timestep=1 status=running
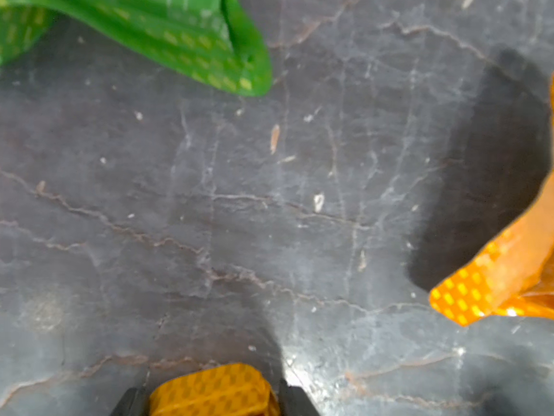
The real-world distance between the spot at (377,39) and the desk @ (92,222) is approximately 92 mm.
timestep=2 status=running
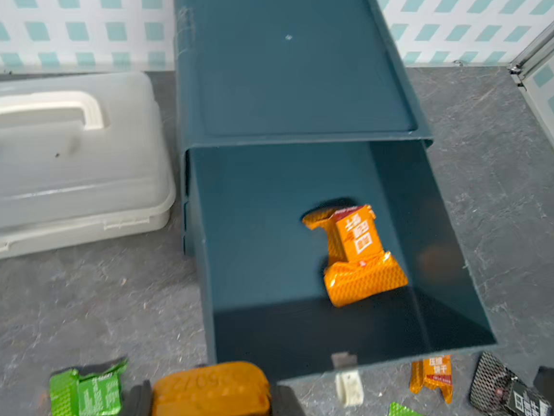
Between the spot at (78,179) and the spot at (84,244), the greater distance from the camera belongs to the spot at (84,244).
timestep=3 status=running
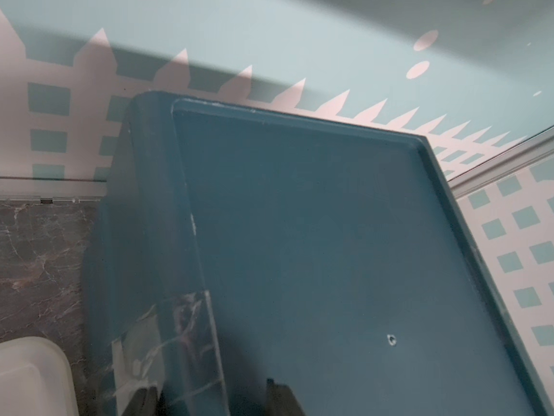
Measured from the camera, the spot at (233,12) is 239 mm away.
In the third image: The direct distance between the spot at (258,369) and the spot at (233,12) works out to 228 mm.
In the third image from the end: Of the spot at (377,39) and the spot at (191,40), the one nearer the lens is the spot at (191,40).
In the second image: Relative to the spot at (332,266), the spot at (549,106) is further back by 479 mm.
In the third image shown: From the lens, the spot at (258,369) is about 103 mm away.
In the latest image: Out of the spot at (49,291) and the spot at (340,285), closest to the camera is the spot at (340,285).
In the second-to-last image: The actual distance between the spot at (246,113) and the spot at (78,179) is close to 172 mm.
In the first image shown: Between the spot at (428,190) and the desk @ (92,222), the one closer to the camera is the desk @ (92,222).
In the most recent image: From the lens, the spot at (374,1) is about 283 mm away.
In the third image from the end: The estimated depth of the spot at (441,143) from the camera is 109 mm.
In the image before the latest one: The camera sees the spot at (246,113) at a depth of 242 mm.
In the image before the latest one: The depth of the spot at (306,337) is 257 mm.
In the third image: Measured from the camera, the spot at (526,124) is 602 mm away.
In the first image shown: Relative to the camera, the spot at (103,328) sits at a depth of 83 mm.
